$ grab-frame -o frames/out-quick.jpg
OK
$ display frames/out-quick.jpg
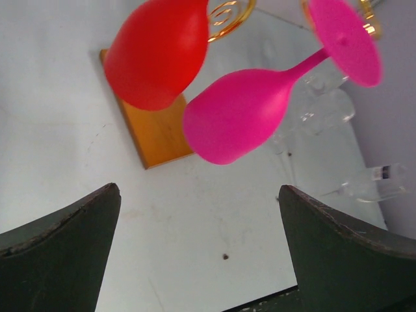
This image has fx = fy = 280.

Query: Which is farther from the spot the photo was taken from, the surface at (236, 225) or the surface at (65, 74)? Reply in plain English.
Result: The surface at (236, 225) sits farther back.
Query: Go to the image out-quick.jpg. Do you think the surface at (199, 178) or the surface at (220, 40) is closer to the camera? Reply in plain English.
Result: The surface at (199, 178) is nearer.
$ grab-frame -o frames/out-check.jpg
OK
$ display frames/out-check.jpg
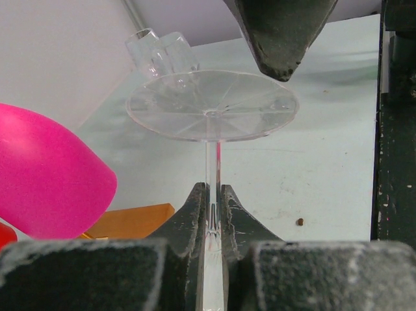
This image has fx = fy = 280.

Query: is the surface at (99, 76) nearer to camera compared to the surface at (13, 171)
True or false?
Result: false
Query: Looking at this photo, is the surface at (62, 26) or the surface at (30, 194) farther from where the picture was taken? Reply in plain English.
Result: My answer is the surface at (62, 26).
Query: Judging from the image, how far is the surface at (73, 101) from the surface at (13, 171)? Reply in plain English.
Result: ~67.0 centimeters
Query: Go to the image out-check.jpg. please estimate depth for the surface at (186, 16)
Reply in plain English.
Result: Depth: 88.8 centimeters.
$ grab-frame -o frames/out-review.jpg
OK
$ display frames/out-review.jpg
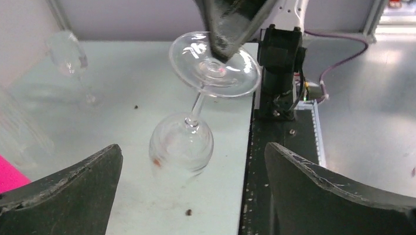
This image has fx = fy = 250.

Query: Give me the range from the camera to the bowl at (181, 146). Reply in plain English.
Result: Roughly 23.8 centimeters.
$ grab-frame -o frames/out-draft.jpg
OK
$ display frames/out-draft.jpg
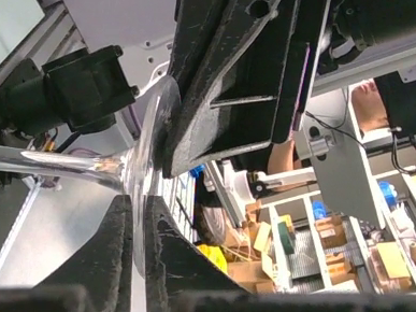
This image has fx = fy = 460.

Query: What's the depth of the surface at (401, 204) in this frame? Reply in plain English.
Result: 457.9 centimeters from the camera.
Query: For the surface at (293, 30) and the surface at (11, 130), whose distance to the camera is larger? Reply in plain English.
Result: Probably the surface at (11, 130).
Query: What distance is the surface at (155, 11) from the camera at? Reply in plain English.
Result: Depth: 77.3 centimeters.
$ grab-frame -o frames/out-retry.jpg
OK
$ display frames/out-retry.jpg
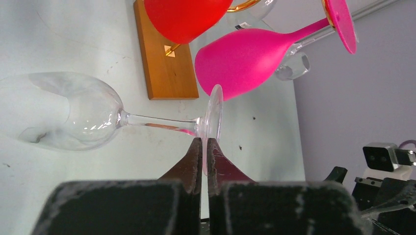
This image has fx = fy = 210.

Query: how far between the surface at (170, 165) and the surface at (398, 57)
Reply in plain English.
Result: Roughly 86.6 centimeters.
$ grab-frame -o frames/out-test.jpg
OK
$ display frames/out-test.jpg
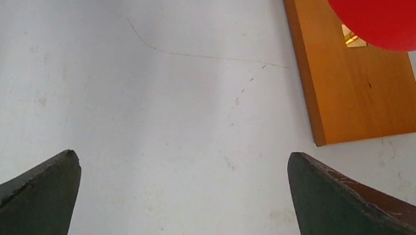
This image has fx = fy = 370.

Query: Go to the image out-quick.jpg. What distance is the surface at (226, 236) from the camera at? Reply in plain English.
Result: Close to 48.6 centimeters.
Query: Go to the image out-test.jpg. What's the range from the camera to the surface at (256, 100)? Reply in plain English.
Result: Maybe 35.1 centimeters.
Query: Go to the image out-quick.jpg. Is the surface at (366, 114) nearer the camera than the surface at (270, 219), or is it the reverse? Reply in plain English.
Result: The surface at (270, 219) is nearer.
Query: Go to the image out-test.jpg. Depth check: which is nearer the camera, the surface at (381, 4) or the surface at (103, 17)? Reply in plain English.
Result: The surface at (381, 4).
